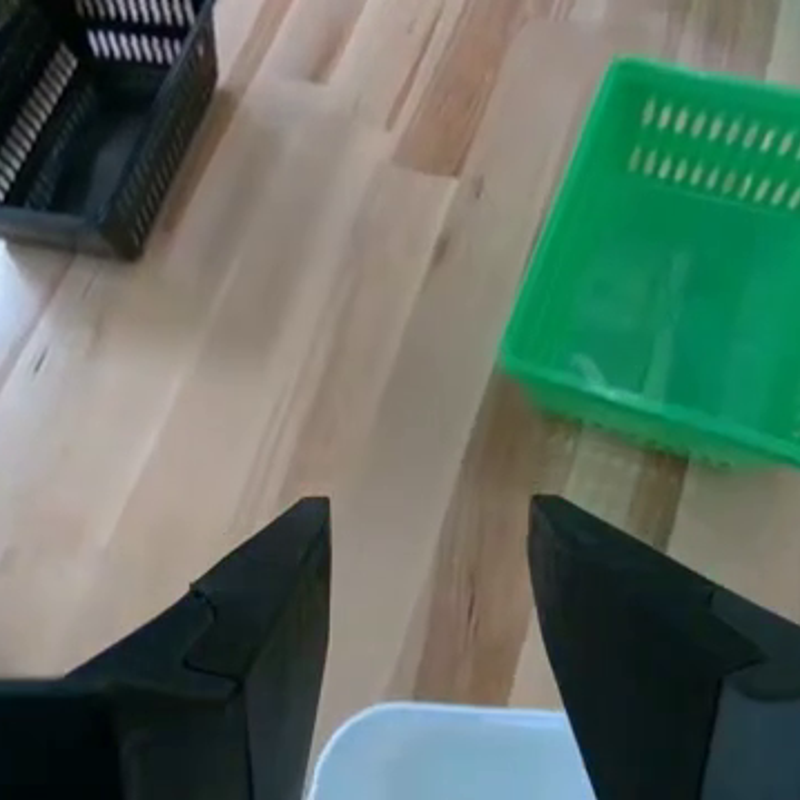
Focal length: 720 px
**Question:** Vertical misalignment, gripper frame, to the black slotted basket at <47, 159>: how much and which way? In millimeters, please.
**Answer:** Offset is 49 mm up.

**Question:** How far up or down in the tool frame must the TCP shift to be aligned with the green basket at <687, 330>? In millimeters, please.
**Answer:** You'd move 20 mm down.

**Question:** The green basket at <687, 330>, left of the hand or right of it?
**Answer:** From what I can see, right.

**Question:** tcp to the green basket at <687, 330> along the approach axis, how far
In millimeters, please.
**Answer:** 211 mm along the approach axis.

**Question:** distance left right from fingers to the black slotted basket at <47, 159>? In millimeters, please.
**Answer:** 194 mm left.

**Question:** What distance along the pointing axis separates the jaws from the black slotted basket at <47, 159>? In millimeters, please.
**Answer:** 328 mm from the fingertips.

